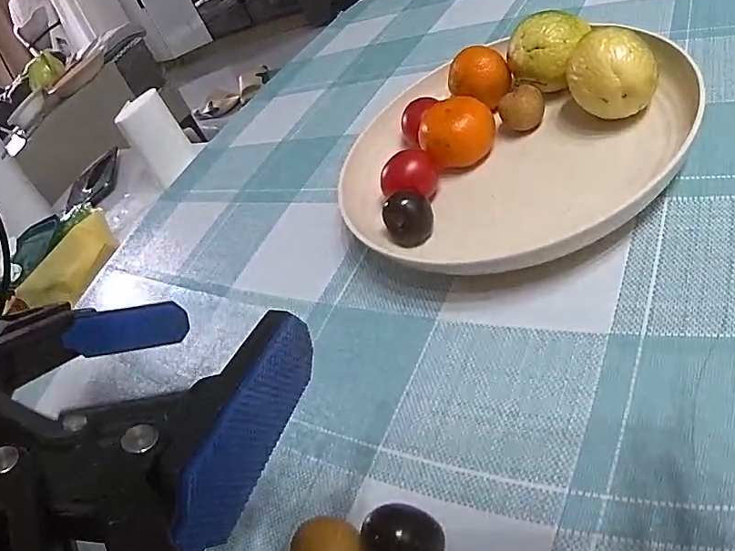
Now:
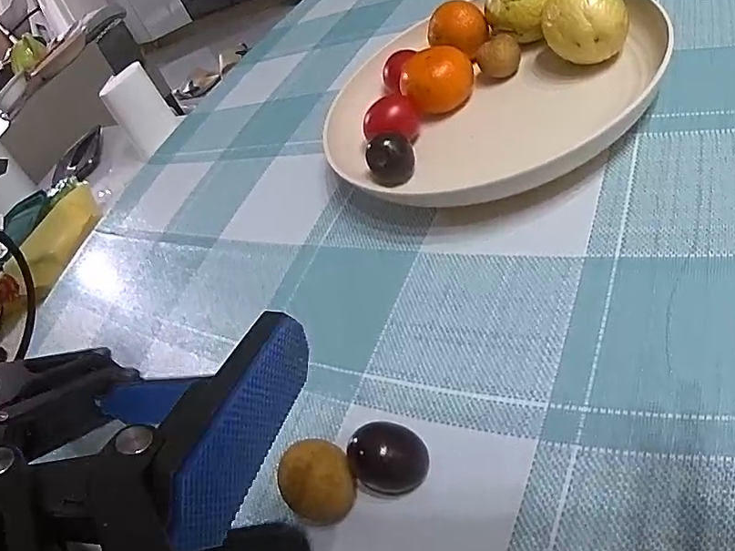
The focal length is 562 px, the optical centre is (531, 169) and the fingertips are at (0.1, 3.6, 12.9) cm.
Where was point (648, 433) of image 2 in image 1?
[670, 523]
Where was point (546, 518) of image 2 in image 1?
out of view
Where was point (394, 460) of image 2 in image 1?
[410, 545]
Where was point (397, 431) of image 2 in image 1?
[413, 514]
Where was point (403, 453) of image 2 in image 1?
[419, 537]
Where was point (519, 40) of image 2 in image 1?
[543, 90]
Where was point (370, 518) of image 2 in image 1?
out of view
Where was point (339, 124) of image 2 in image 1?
[356, 173]
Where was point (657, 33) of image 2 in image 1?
[687, 86]
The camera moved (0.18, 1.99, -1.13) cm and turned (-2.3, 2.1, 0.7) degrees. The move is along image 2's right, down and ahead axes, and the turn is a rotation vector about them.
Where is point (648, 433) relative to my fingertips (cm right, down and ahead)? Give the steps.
Match in image 1: (670, 523)
Lens distortion: too large to triangulate
Depth ≈ 16.5 cm
Right of the camera ≈ 3.8 cm
Down from the camera ≈ 8.5 cm
Offset = (right, down, depth) − fingertips = (3.8, 8.5, 16.5) − (0.1, 3.6, 12.9) = (3.7, 4.9, 3.6) cm
Between the fingers? no
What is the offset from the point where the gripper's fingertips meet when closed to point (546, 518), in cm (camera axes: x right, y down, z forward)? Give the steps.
Match in image 1: out of view, so can't triangulate
Depth ≈ 15.2 cm
Right of the camera ≈ 0.5 cm
Down from the camera ≈ 11.0 cm
Offset = (right, down, depth) − fingertips = (0.5, 11.0, 15.2) − (0.1, 3.6, 12.9) = (0.4, 7.4, 2.3) cm
Between the fingers? no
